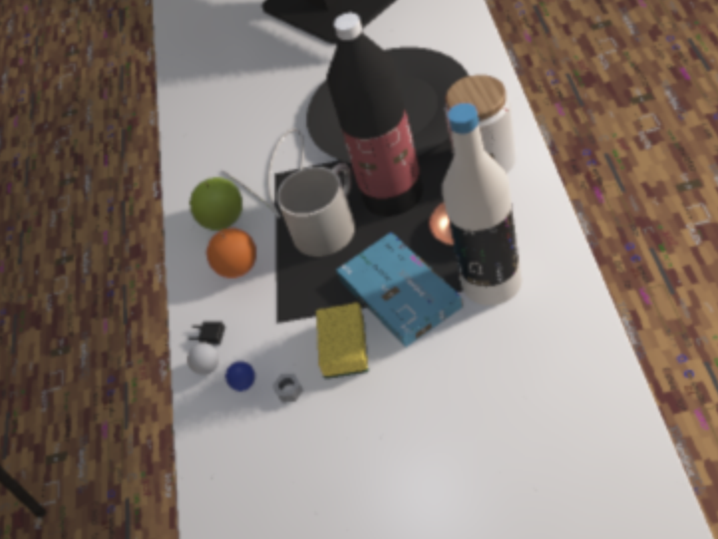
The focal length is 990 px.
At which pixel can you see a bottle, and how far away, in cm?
(372,122), 127.5 cm

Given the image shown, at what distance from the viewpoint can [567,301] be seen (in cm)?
126.7

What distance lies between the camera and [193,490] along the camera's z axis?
1203mm

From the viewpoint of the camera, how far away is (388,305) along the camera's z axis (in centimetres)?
128.9

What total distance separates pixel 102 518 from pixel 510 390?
1402mm

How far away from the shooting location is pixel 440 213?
1.377 m

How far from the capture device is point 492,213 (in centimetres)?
115.3

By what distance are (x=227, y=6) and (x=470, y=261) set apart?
0.855m

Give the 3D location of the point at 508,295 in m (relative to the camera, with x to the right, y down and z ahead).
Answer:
(0.188, 0.033, 1.276)

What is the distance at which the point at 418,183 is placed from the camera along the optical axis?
1406 millimetres

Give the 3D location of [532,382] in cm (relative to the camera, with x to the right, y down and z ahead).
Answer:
(20.5, 13.6, 120.4)

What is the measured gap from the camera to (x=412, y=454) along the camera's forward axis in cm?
117.6

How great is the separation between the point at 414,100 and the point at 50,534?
1.413 m

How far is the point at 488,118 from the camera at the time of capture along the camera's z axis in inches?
52.19

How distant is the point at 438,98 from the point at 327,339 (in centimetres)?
47.4

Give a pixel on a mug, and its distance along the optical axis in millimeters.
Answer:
(313, 195), 1425 millimeters

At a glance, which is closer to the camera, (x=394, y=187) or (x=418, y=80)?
(x=394, y=187)
